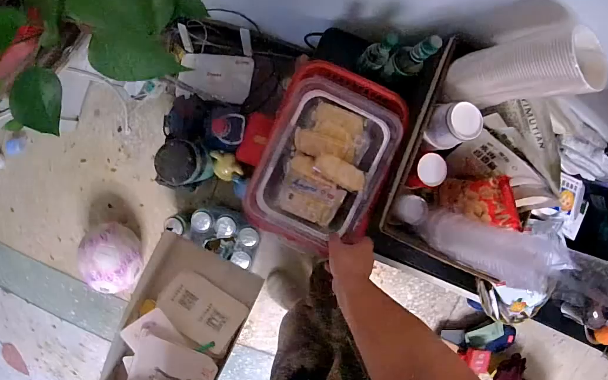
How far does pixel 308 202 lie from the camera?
0.547 m

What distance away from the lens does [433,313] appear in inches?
43.48

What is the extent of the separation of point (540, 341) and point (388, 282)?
2.680ft

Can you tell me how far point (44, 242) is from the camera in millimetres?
1040

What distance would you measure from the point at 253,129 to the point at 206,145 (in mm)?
131

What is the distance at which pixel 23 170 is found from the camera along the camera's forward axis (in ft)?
3.395

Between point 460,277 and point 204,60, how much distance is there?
35.95 inches

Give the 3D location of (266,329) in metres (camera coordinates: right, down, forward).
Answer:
(-0.121, 0.454, 1.119)

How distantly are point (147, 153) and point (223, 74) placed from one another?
336 mm

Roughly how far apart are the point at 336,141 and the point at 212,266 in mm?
264

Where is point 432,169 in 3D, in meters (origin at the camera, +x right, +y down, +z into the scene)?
(0.196, -0.036, 0.534)

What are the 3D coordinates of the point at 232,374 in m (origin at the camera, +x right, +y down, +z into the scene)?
(-0.246, 0.628, 1.111)

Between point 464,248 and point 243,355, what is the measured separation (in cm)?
92.1

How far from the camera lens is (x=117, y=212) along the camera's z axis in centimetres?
105.7

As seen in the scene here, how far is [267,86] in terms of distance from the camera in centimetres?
99.0

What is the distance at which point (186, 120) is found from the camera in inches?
35.94

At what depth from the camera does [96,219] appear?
1.053 meters

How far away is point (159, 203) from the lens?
105.5cm
